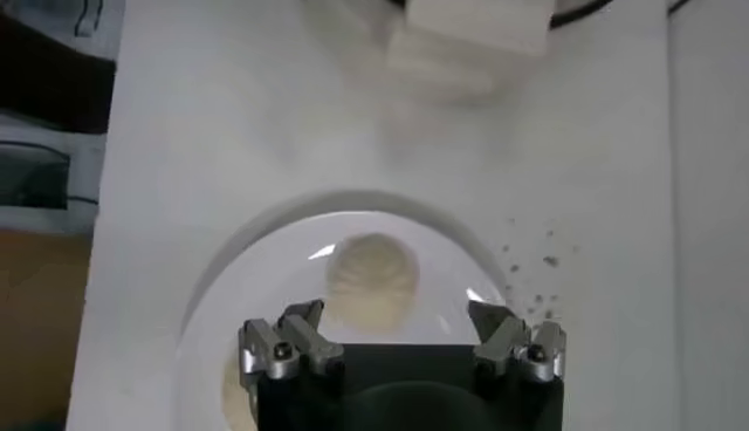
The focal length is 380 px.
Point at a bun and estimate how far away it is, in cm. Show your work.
Position in the image: (373, 280)
Edge pixels: (372, 233), (372, 333)
Apparent span = 333 - 233 = 100 px
Physical span ~ 8.9 cm
Distance from the camera = focal length * physical span / apparent span = 380 * 8.9 / 100 = 33.8 cm
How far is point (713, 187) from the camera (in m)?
0.394
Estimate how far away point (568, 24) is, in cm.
39.6
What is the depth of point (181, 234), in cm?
33.3
